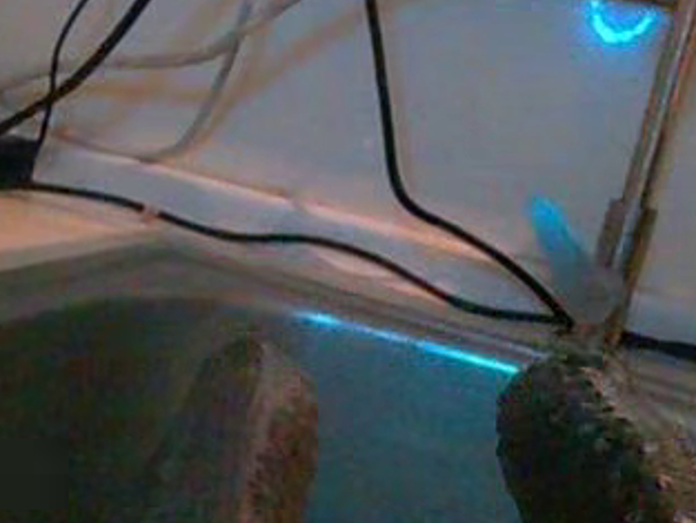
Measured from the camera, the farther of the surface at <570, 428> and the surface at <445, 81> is the surface at <445, 81>.
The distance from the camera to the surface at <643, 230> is 47cm.
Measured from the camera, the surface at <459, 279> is 54cm away.
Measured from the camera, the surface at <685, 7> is 45cm away.
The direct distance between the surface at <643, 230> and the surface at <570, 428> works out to 41cm.
